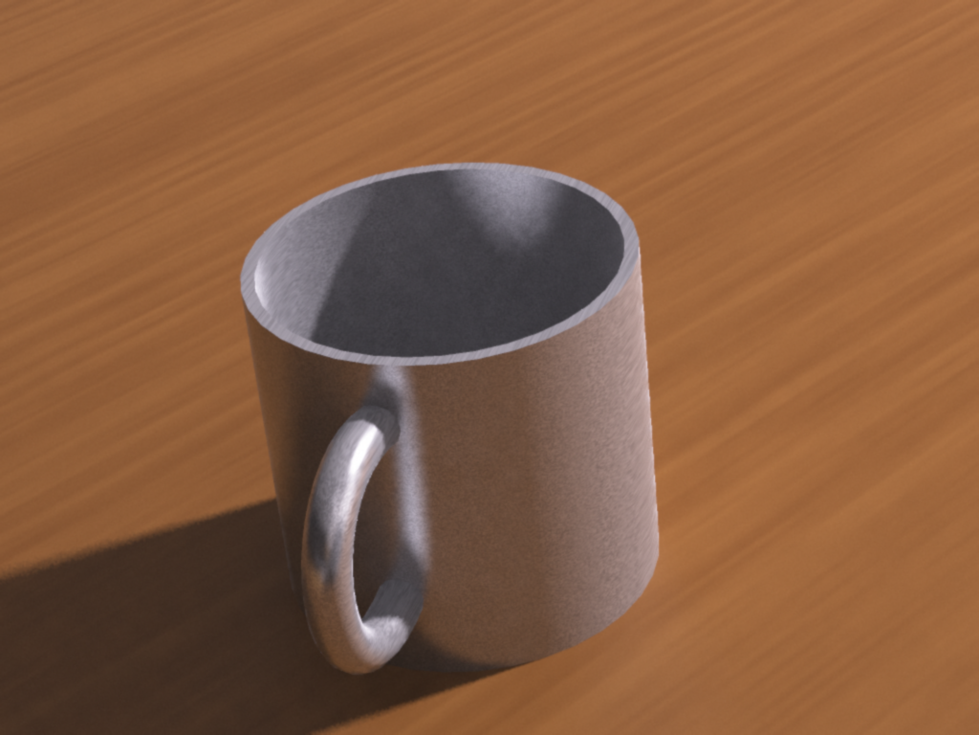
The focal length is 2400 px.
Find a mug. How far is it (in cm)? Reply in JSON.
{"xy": [459, 444], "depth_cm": 47.6}
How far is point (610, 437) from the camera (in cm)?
49.4
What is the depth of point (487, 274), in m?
0.547
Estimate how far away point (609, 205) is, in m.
0.513
